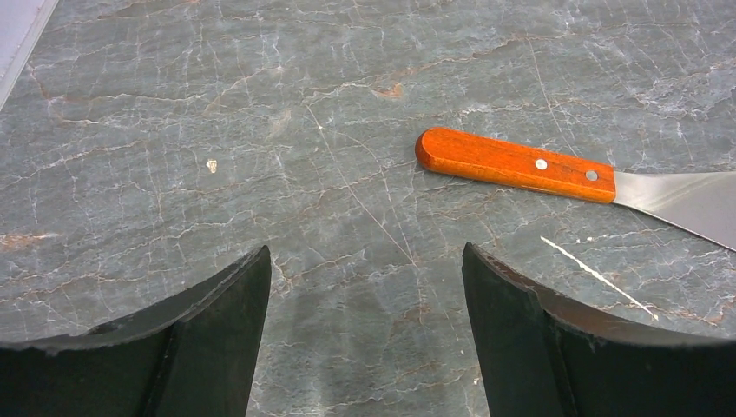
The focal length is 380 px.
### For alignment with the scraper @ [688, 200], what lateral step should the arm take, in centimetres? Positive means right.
+18.8

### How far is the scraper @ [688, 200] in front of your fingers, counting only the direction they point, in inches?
2.5

